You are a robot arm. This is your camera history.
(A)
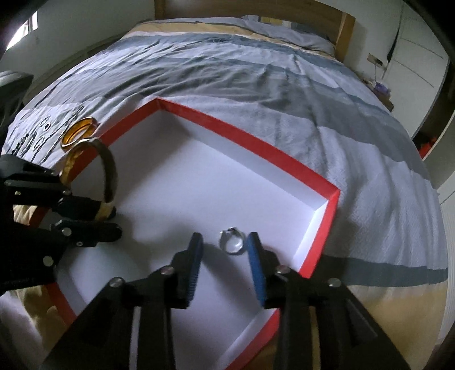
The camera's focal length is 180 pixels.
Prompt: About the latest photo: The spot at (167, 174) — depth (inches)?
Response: The spot at (167, 174) lies at roughly 6.1 inches from the camera.

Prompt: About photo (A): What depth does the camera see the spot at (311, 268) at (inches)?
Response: The camera is separated from the spot at (311, 268) by 3.3 inches.

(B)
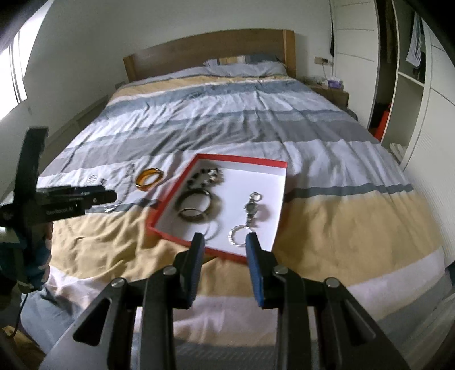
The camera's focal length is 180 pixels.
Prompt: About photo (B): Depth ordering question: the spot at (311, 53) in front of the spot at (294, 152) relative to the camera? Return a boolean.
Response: false

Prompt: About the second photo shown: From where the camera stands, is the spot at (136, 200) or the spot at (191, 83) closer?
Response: The nearer to the camera, of the spot at (136, 200) and the spot at (191, 83), is the spot at (136, 200).

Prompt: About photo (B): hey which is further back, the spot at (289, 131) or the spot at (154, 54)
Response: Between the spot at (154, 54) and the spot at (289, 131), the one that lies farther from the camera is the spot at (154, 54).

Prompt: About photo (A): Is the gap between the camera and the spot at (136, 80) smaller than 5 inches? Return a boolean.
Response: false

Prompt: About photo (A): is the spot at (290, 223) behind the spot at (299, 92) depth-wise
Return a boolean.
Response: false

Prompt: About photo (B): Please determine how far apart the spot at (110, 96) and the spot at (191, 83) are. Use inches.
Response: The Euclidean distance from the spot at (110, 96) to the spot at (191, 83) measures 54.1 inches.

